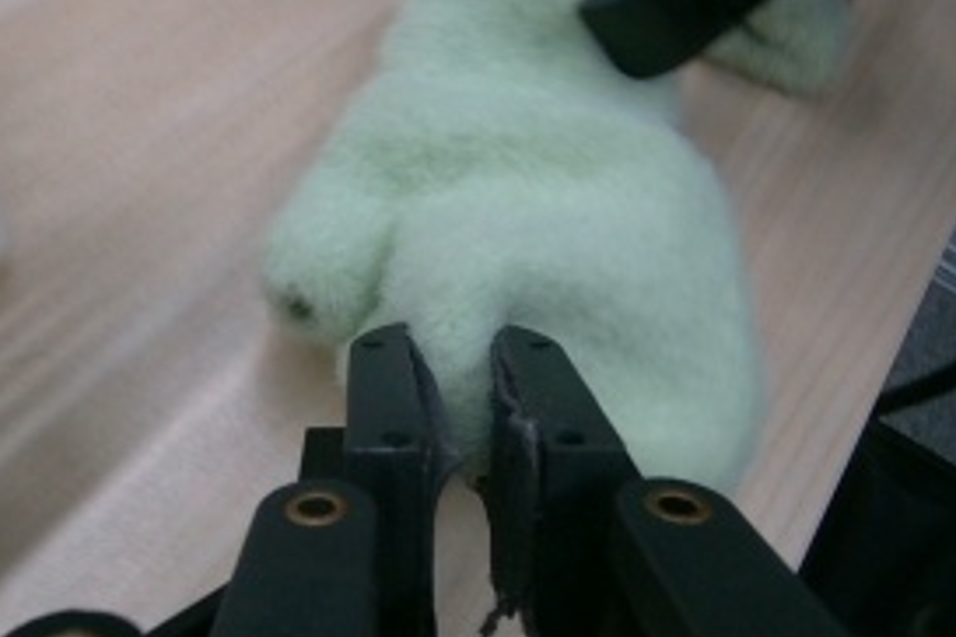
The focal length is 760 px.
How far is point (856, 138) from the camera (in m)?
0.187
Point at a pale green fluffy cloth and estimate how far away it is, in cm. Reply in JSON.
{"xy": [509, 201], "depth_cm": 11.0}
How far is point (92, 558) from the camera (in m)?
0.113
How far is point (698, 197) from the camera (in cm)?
11.7
